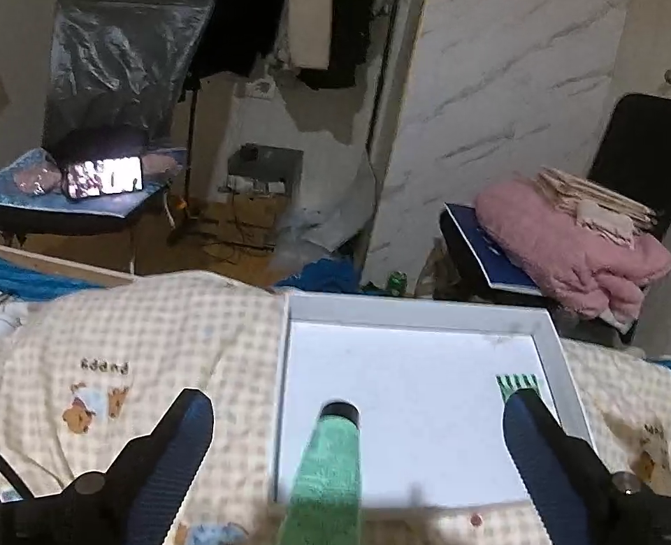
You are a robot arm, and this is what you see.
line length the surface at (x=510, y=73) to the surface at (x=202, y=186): 134.2 centimetres.
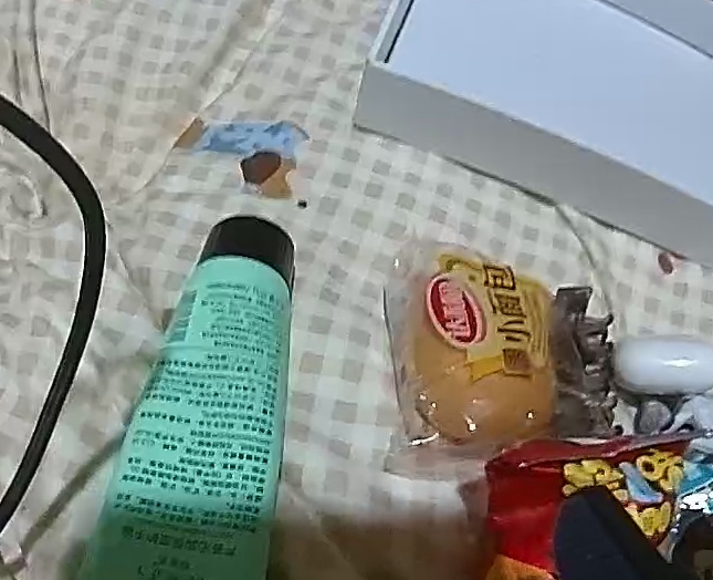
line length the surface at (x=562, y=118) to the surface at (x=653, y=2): 14.1 centimetres.
